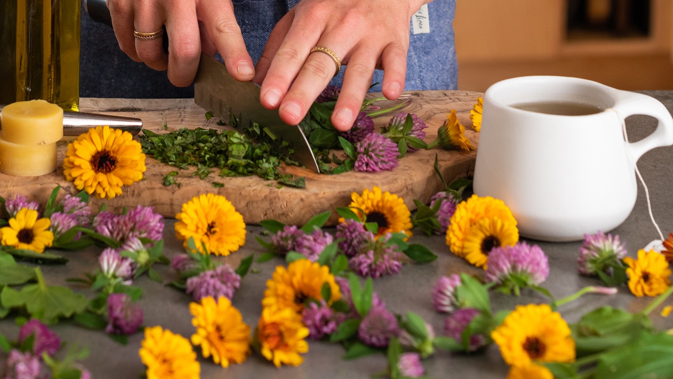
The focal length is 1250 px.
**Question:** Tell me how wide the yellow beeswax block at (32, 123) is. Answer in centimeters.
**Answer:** 3.8 centimetres

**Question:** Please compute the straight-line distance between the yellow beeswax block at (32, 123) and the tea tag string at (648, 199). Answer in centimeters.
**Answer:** 37.3 centimetres

